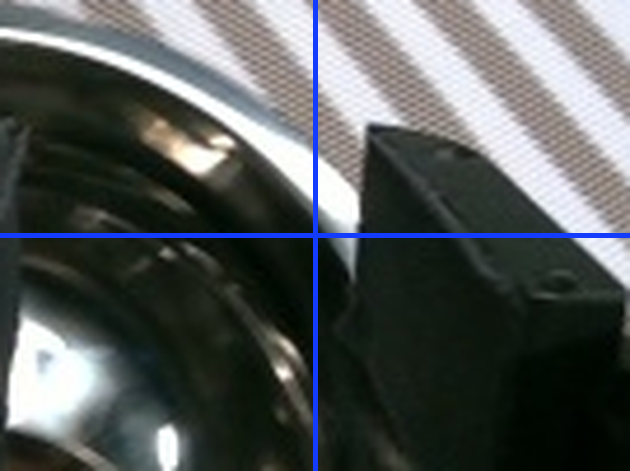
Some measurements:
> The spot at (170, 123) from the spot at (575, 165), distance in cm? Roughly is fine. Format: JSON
{"answer_cm": 11}
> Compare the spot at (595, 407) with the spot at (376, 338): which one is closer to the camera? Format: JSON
{"answer": "spot at (595, 407)"}
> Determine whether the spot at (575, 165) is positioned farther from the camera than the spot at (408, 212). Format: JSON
{"answer": true}
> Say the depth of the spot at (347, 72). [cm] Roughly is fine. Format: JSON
{"answer_cm": 23}
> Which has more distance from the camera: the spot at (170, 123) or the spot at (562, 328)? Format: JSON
{"answer": "spot at (170, 123)"}
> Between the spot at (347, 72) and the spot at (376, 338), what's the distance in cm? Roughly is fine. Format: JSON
{"answer_cm": 13}
